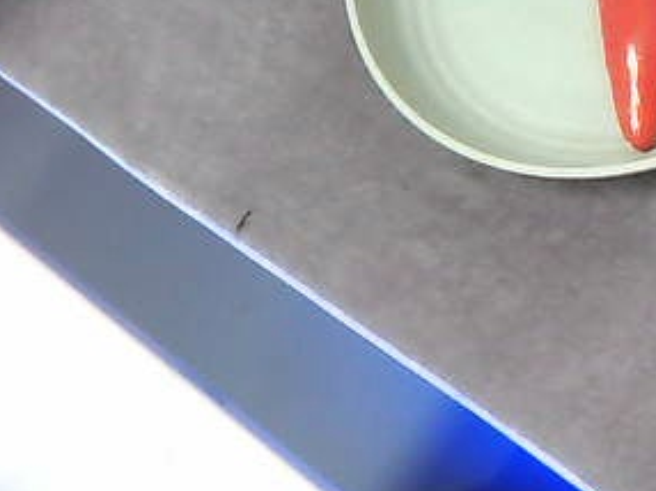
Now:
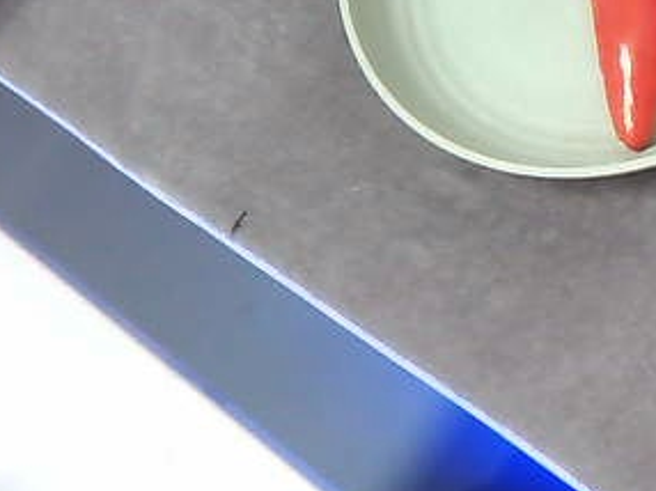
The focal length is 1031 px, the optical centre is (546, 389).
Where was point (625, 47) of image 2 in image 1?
[632, 47]
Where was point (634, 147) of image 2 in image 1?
[640, 148]
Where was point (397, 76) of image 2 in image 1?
[403, 76]
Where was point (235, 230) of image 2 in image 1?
[239, 229]
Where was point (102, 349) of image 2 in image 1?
[105, 348]
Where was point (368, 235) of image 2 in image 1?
[372, 234]
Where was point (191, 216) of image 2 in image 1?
[195, 215]
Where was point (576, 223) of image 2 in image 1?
[582, 223]
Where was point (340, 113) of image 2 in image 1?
[345, 112]
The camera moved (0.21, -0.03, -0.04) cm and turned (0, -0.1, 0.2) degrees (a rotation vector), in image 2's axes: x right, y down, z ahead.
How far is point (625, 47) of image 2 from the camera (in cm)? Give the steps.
Same point in image 1: (632, 47)
Lens distortion: small
Corrected for the turn = (632, 47) rotated by (0, 0.1, -0.2) degrees = (633, 47)
Disparity in x = 633 - 625 = 8 px, too small to triangulate
Depth: about 34.0 cm
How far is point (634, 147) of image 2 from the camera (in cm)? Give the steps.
Same point in image 1: (640, 148)
Lens distortion: small
Corrected for the turn = (640, 148) rotated by (0, 0.1, -0.2) degrees = (641, 148)
Disparity in x = 641 - 634 = 7 px, too small to triangulate
Depth: about 33.7 cm
